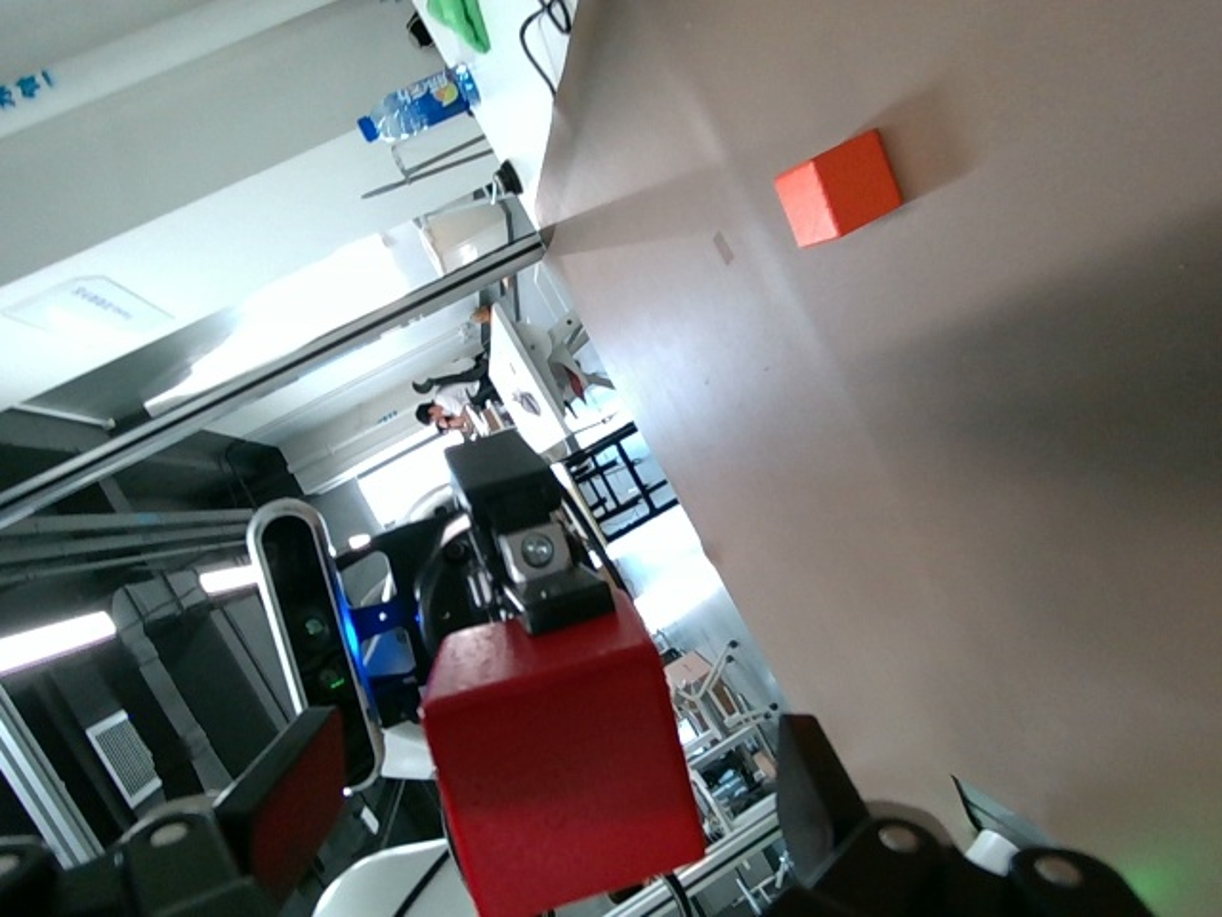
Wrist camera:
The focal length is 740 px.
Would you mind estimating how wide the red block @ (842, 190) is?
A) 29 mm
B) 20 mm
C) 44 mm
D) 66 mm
D
